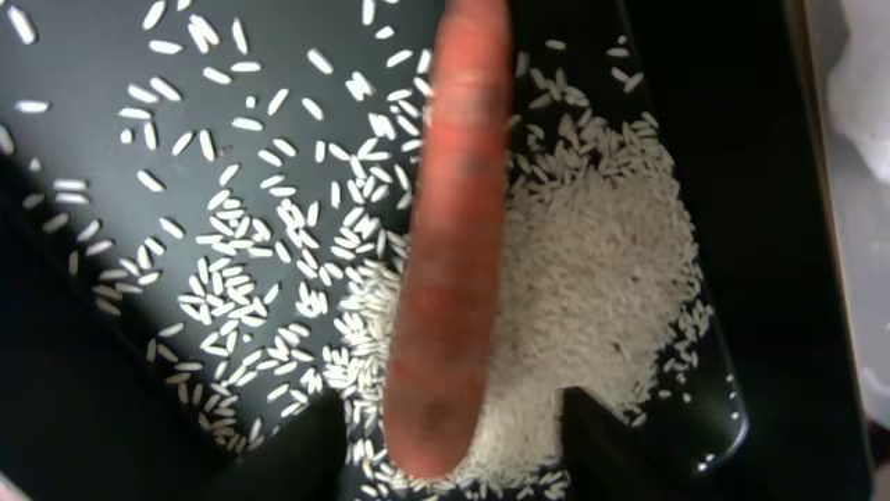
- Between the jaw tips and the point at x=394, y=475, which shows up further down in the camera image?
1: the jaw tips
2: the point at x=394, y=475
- 2
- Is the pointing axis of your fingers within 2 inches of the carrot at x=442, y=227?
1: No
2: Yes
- 2
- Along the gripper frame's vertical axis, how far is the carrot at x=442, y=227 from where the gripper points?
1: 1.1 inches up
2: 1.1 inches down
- 1
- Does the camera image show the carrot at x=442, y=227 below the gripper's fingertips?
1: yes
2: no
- 2
